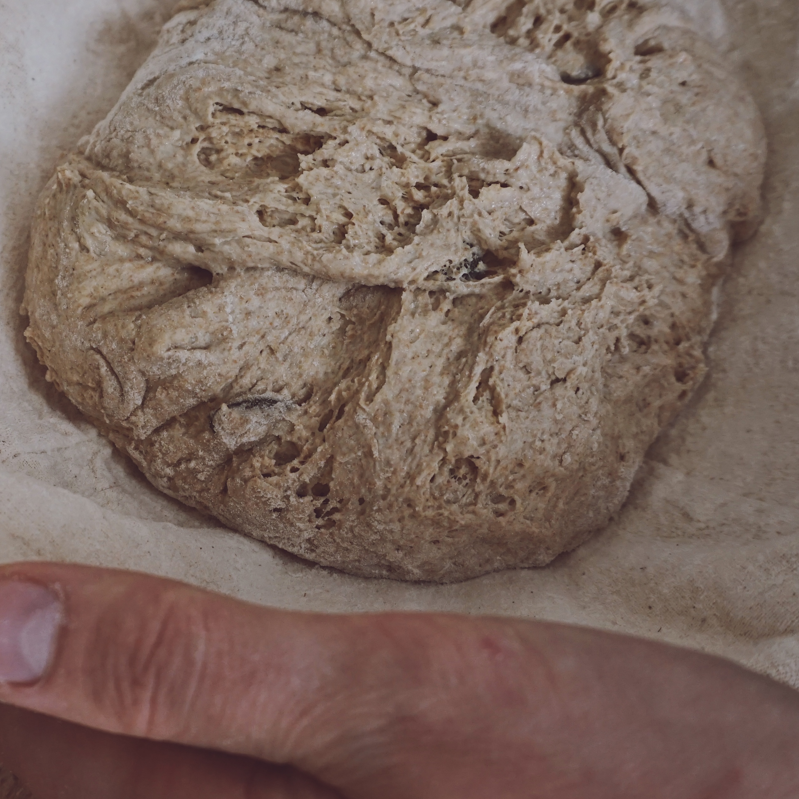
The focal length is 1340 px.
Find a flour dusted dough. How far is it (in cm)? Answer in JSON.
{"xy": [400, 245], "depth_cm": 27.6}
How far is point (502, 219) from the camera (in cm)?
28.0
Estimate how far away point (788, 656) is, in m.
0.219
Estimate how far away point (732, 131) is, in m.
0.314
